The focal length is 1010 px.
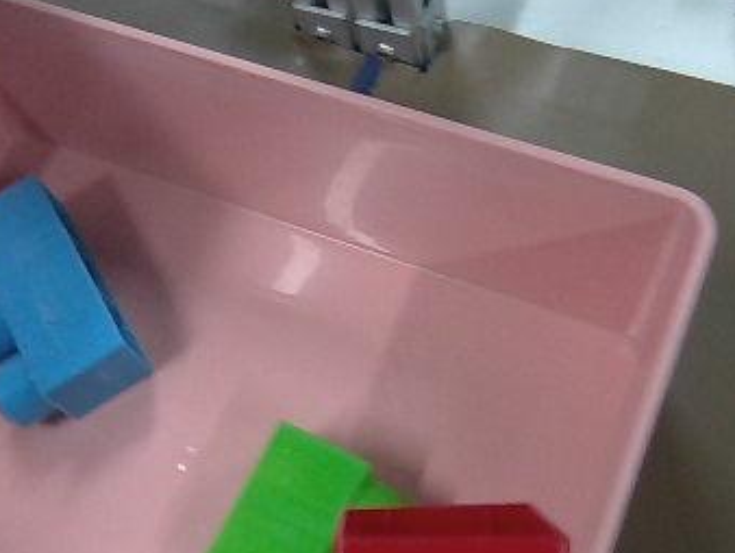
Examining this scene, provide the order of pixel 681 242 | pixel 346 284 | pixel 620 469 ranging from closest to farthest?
pixel 620 469
pixel 681 242
pixel 346 284

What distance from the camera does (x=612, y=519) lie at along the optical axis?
0.876 ft

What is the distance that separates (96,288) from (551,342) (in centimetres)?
18.1

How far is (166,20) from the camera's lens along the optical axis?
1.638ft

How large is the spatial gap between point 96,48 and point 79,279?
9.0 cm

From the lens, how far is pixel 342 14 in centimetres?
45.1

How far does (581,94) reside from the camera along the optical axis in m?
0.446

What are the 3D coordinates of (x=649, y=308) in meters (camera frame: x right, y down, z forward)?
(0.100, 0.011, 0.360)

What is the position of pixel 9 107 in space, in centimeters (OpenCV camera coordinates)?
(-16.0, -7.5, 45.6)

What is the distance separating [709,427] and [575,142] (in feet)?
0.442

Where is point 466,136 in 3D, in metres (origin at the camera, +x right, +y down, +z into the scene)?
(0.031, -0.045, 0.324)

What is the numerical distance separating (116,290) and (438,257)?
0.140 meters

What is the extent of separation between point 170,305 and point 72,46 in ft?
0.366

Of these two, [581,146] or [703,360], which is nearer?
[703,360]

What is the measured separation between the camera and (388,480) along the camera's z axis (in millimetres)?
383

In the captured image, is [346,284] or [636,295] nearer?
[636,295]

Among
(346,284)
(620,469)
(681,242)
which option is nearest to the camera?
(620,469)

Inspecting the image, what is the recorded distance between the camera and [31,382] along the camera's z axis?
0.386m

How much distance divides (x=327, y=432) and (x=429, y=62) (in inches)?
6.93

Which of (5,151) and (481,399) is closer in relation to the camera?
(481,399)

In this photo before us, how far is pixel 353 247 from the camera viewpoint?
16.81 inches

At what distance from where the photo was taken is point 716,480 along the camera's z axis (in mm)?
368

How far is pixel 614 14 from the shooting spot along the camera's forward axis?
0.556 meters
